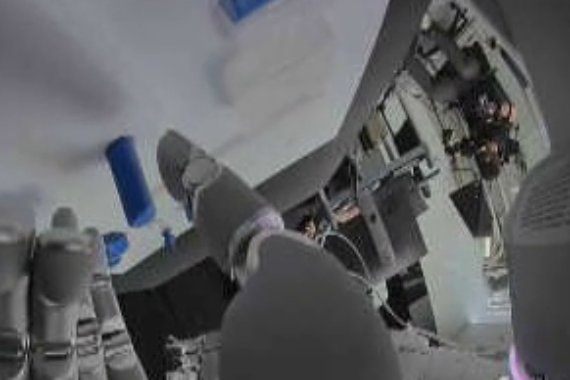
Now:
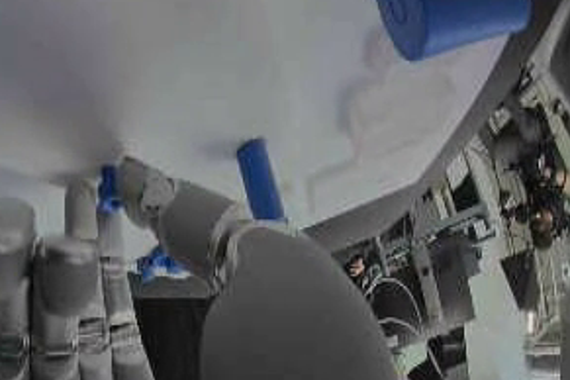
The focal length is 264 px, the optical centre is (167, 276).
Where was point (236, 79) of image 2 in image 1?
[81, 91]
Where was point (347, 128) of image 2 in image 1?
[230, 100]
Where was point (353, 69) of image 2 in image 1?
[211, 44]
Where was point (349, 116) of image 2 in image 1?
[227, 88]
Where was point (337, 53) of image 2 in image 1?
[185, 35]
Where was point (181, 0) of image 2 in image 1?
[3, 49]
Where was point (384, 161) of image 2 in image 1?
[288, 122]
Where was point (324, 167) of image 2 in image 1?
[222, 141]
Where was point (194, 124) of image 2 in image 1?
[58, 140]
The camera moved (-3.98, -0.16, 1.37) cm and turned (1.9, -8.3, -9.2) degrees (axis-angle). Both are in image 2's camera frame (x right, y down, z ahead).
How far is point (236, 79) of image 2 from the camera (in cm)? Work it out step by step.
Same point in image 1: (81, 91)
Lens distortion: too large to triangulate
Depth by eye: about 9.4 cm
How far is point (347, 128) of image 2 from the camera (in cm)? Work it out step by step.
Same point in image 1: (230, 100)
Lens distortion: too large to triangulate
Depth by eye: about 14.1 cm
